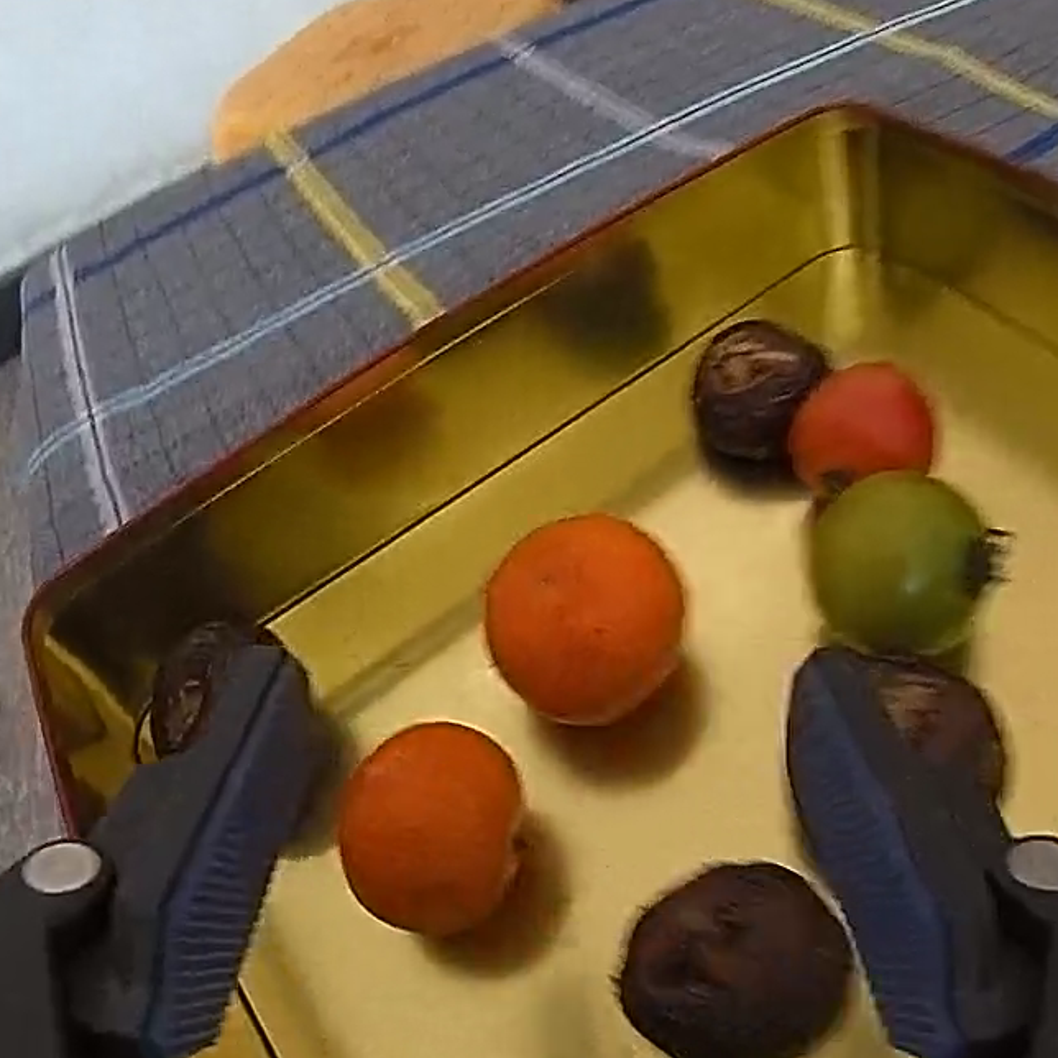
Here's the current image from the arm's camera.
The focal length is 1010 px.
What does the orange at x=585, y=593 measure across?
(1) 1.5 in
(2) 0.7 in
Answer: 1
